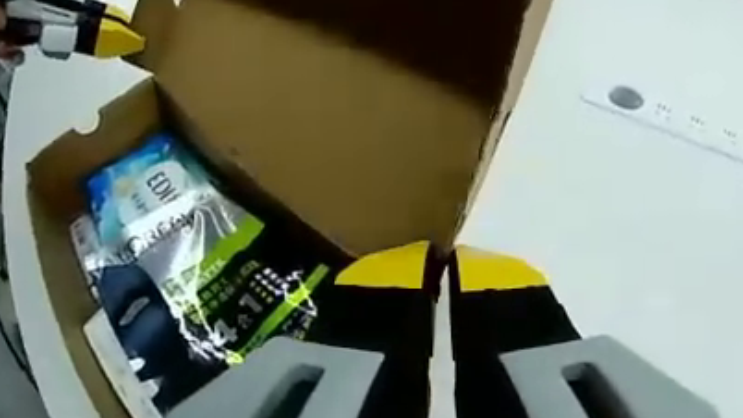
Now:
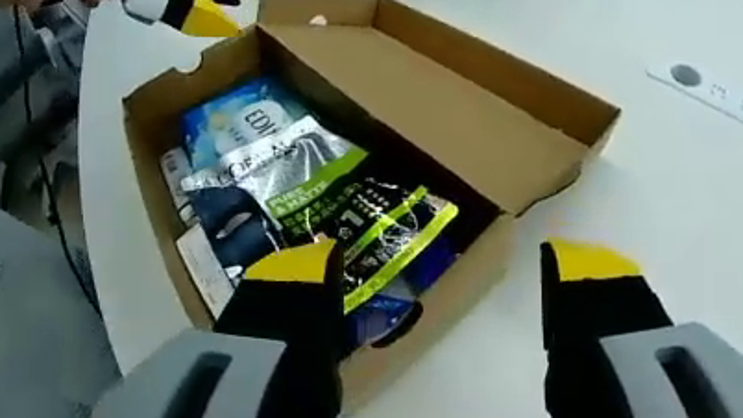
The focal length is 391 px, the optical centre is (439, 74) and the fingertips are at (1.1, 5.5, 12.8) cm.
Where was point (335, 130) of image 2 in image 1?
[232, 197]
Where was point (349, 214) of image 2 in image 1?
[247, 299]
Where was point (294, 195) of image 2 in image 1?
[191, 275]
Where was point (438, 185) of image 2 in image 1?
[335, 262]
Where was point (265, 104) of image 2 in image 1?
[167, 165]
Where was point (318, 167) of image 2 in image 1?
[215, 242]
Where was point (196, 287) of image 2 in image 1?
[108, 380]
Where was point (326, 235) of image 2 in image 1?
[225, 324]
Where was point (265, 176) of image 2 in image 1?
[163, 252]
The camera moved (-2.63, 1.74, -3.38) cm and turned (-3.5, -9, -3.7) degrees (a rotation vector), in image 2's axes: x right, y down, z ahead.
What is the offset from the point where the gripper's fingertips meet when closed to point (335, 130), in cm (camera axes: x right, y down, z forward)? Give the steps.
In image 1: (232, 197)
Lens distortion: too large to triangulate
Depth ≈ 27.9 cm
Right of the camera ≈ -7.7 cm
Down from the camera ≈ 4.1 cm
From the fingertips = (right, down, depth) - fingertips = (-7.7, 4.1, 27.9) - (1.1, 5.5, 12.8) = (-8.8, -1.4, 15.1) cm
Would closing now pinch that exact spot? no
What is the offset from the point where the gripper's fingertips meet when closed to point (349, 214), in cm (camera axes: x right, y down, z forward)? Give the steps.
In image 1: (247, 299)
Lens distortion: too large to triangulate
Depth ≈ 20.4 cm
Right of the camera ≈ -5.1 cm
Down from the camera ≈ 7.8 cm
From the fingertips = (right, down, depth) - fingertips = (-5.1, 7.8, 20.4) - (1.1, 5.5, 12.8) = (-6.2, 2.3, 7.6) cm
Would closing now pinch that exact spot? no
